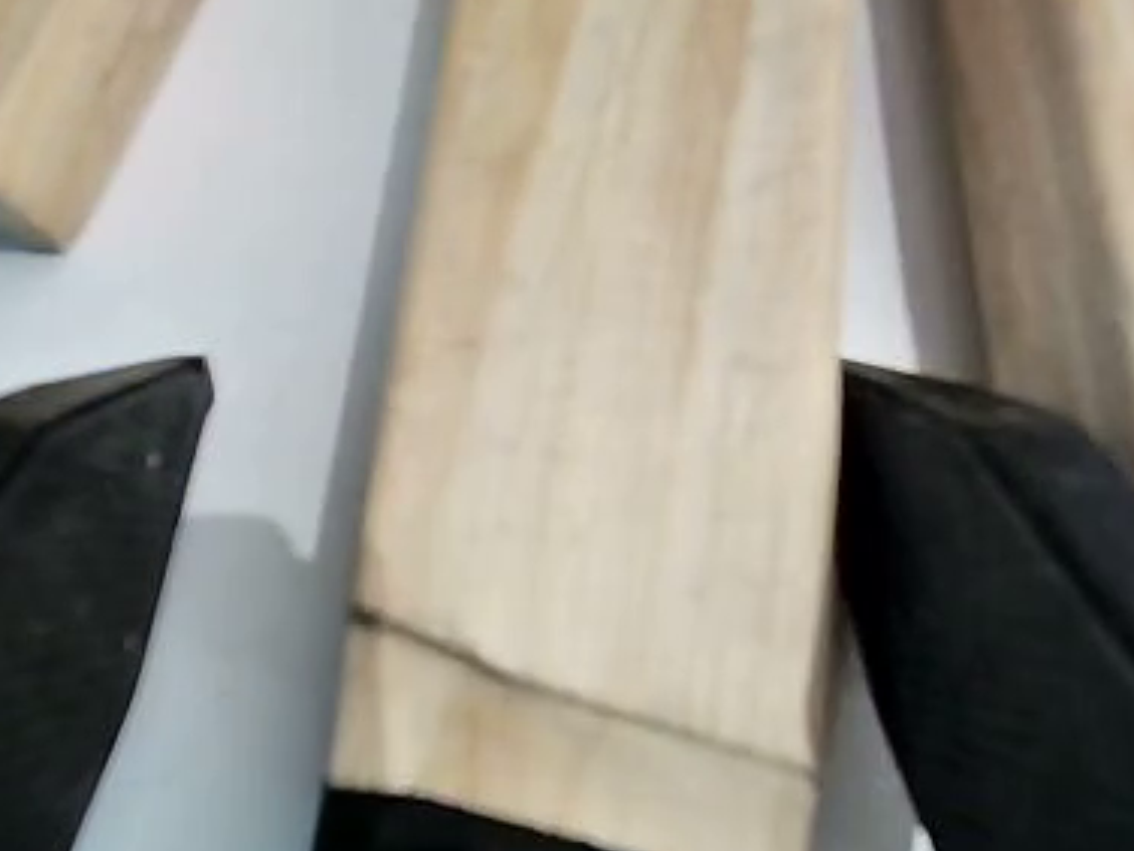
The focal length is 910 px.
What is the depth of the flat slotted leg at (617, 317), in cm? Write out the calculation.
Real span ≈ 4.1 cm
Endpoints: (405, 293), (836, 342)
Span in the image = √((836 − 405)² + (342 − 293)²) = 434 px
Depth = focal length × real span / span in the image = 910 × 4.1 / 434 = 8.6 cm
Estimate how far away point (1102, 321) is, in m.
0.091
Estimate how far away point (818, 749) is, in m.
0.074
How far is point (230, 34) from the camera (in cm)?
12.7
